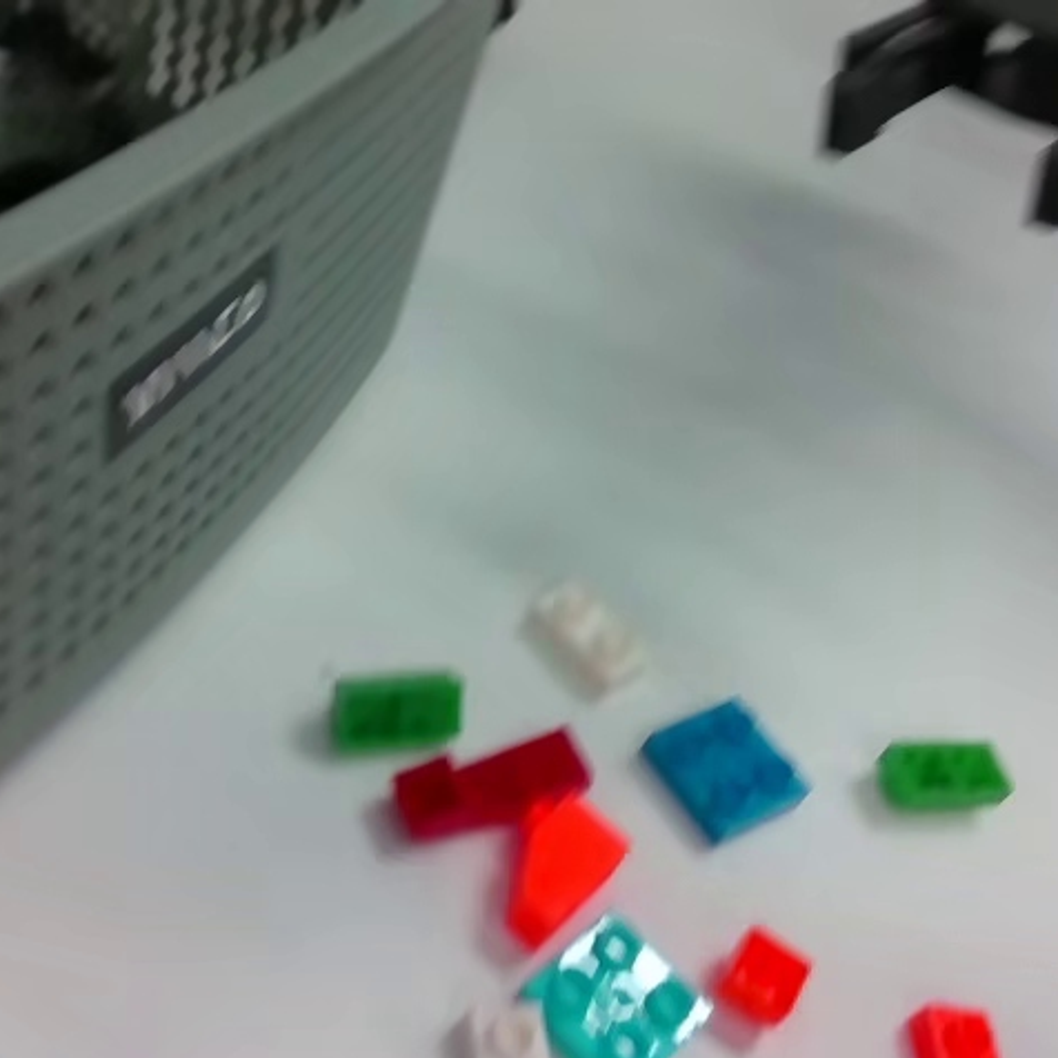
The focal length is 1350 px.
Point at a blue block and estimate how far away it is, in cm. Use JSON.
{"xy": [721, 765], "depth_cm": 34.8}
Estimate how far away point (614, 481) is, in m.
0.426
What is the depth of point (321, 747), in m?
0.335
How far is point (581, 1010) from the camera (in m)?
0.295
